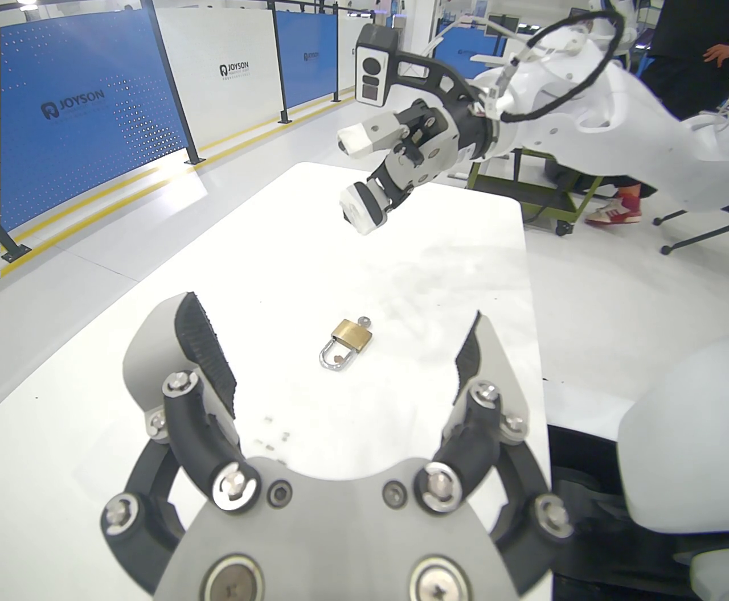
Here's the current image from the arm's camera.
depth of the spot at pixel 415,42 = 167.0in
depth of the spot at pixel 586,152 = 10.0in
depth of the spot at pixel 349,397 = 12.0in
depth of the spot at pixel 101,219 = 65.7in
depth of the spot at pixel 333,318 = 15.1in
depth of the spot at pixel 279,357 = 13.3in
